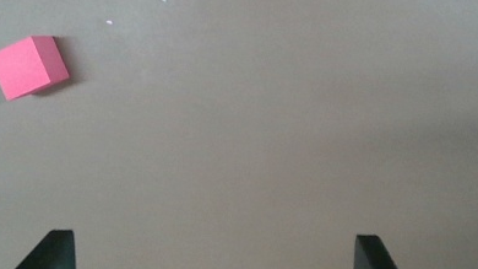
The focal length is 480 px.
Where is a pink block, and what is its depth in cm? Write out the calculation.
Position in the image: (27, 66)
Edges: (18, 42), (38, 90)
Size in the image = sqrt((38 - 18)^2 + (90 - 42)^2) = 52 px
Actual size: about 6.2 cm
Depth = focal length * actual size / size in the image = 480 * 6.2 / 52 = 57.2 cm
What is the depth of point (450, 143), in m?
0.618
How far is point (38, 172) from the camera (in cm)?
63.7
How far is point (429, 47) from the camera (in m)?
0.608
